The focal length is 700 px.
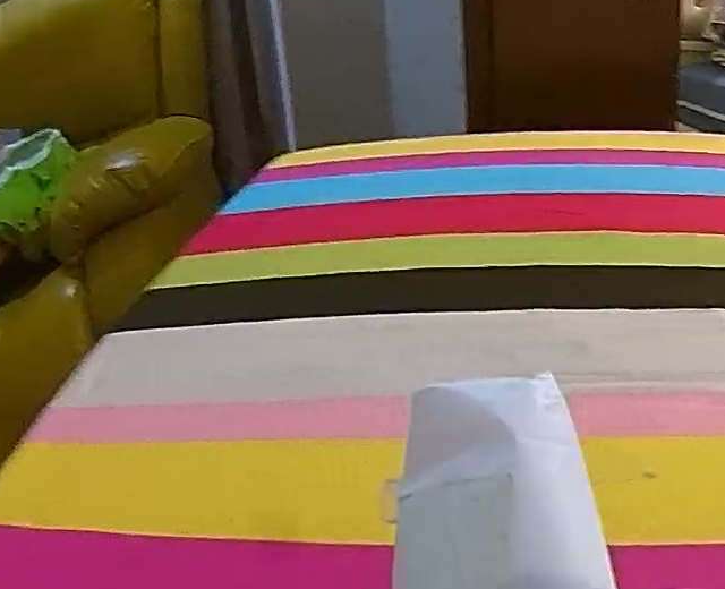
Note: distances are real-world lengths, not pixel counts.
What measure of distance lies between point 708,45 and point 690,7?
132mm

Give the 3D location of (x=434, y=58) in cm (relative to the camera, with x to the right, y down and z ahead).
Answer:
(14.5, -56.1, 157.6)

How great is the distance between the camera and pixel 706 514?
172mm

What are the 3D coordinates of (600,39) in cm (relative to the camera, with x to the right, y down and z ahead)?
(28.0, -33.5, 80.6)

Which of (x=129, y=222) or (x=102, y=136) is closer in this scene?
(x=129, y=222)

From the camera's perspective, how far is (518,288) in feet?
1.032

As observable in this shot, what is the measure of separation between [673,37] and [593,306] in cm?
69.3

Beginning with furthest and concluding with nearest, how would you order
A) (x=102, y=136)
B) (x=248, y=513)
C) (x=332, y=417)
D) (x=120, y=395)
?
(x=102, y=136) → (x=120, y=395) → (x=332, y=417) → (x=248, y=513)

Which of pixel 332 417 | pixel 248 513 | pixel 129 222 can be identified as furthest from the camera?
pixel 129 222

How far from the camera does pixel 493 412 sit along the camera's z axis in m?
0.114

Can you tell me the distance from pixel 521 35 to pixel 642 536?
74.8cm

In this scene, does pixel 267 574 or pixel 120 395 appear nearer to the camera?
pixel 267 574

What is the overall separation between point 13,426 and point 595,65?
37.36 inches

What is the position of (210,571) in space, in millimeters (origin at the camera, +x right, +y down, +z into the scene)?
(-47, 77, 187)

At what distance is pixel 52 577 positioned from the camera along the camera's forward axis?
0.195 metres

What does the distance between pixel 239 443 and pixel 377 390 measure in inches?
2.16

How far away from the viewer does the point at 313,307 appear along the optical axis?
1.073 feet

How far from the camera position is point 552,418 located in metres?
0.115

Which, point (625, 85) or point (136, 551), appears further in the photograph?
point (625, 85)

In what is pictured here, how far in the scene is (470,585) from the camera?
0.096 metres

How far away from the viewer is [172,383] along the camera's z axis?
0.289 meters

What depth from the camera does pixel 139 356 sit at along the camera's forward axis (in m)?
0.318

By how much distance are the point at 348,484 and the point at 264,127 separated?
169.7 centimetres
